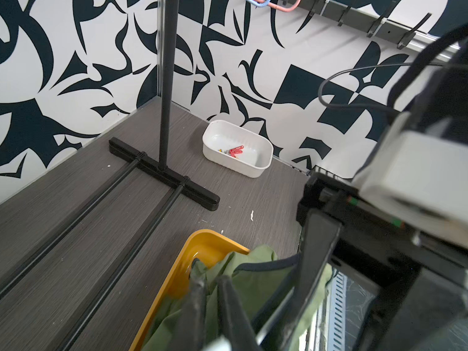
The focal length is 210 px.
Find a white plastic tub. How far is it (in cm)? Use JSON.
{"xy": [224, 135], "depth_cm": 80.6}
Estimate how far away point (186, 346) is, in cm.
5.8
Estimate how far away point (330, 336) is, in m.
0.47
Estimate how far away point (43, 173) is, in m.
0.58
